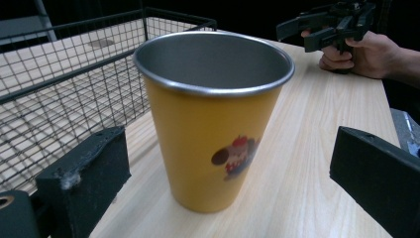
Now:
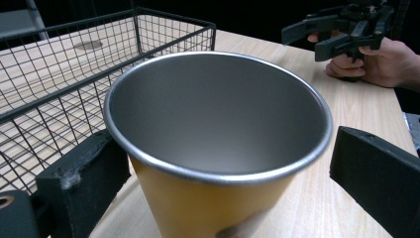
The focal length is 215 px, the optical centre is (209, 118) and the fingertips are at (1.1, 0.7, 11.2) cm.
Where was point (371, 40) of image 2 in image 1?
[354, 32]
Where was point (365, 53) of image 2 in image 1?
[350, 44]
